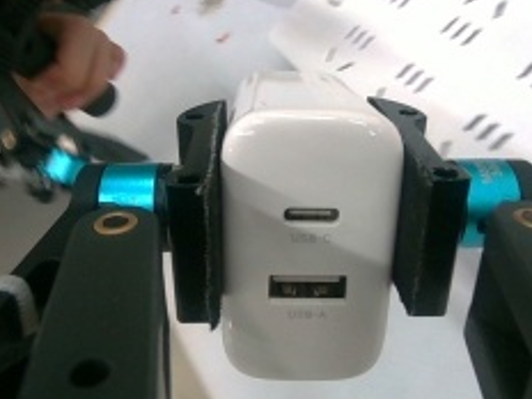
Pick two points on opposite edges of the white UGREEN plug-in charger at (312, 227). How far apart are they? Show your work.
Real size ~ 3.3 cm
Edges: (225, 227), (395, 227)
Size in pixels = 395 - 225 = 170 px
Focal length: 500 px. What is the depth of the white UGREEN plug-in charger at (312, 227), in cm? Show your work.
Depth = focal length * real size / size in pixels = 500 * 3.3 / 170 = 9.7 cm
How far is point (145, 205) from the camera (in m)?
0.09
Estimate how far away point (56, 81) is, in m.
0.24
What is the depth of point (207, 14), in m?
0.40
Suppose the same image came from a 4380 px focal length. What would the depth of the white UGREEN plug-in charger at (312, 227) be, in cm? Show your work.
Depth = focal length * real size / size in pixels = 4380 * 3.3 / 170 = 85.0 cm
